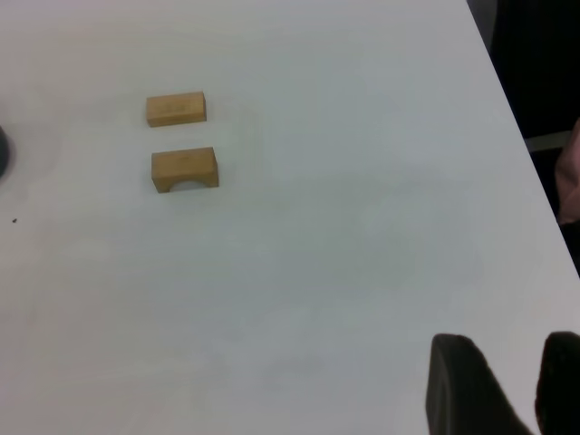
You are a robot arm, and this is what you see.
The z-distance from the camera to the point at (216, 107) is 60 cm.
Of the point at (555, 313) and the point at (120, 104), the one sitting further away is the point at (120, 104).
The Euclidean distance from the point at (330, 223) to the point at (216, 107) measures 19 cm.
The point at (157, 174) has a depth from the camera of 53 cm.
